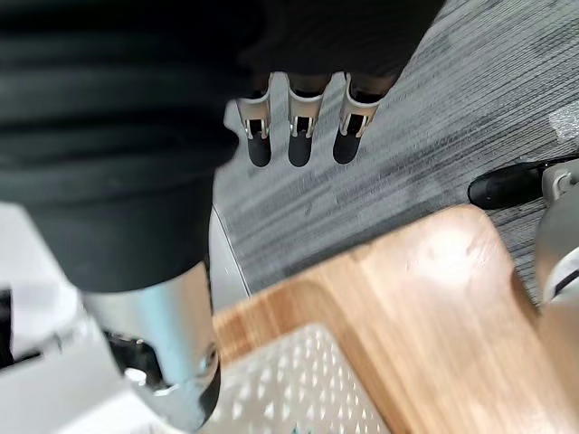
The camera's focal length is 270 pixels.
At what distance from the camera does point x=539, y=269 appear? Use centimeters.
21.6cm
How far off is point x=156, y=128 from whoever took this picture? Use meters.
0.045m
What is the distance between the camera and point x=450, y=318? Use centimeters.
19.0cm
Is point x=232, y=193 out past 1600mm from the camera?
nope
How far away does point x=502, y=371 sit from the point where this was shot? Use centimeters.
17.5cm
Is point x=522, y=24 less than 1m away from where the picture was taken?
yep
